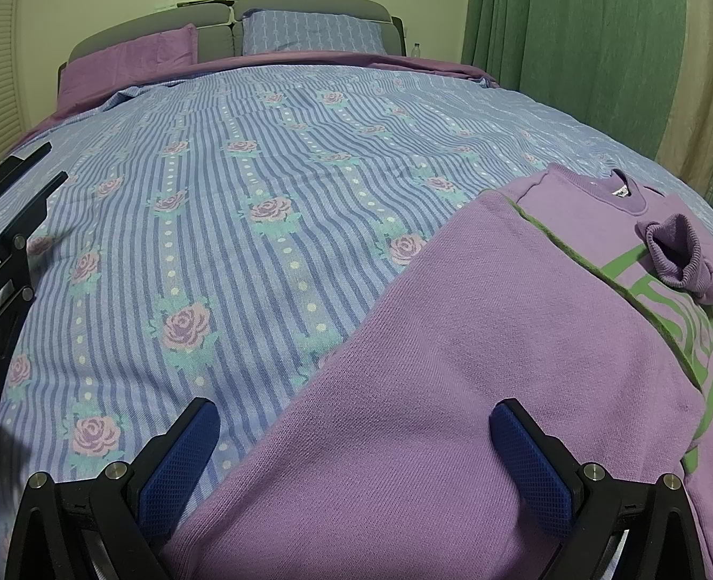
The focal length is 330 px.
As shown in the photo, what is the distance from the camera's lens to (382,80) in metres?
0.637

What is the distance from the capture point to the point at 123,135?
403 millimetres

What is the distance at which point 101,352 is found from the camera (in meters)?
0.144

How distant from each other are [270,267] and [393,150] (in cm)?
22.6

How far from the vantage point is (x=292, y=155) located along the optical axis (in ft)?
1.038

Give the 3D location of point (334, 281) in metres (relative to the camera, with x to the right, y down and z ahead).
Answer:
(-0.013, -0.005, 0.193)

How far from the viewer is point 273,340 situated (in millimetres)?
165

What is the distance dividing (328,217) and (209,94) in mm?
585

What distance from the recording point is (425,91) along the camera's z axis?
0.606 meters

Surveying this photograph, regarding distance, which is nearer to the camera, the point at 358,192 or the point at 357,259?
the point at 357,259

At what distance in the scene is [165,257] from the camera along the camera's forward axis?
0.657 ft

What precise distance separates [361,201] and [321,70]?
68.1 centimetres

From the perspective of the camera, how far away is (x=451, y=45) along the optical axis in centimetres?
215.0

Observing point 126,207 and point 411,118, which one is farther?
point 411,118

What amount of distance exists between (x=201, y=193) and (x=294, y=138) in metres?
0.145

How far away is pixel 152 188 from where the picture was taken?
0.882ft

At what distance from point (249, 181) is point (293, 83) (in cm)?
45.0

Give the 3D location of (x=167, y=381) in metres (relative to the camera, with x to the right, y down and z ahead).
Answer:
(-0.098, 0.047, 0.143)

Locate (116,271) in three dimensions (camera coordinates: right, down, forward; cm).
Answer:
(-17.4, -1.5, 19.0)

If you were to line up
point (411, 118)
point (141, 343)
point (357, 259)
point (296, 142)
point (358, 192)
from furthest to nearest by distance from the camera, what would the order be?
point (411, 118), point (296, 142), point (358, 192), point (357, 259), point (141, 343)

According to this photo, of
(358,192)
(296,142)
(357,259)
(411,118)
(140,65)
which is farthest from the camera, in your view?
(140,65)

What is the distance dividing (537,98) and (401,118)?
2158mm

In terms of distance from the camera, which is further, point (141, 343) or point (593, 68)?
point (593, 68)
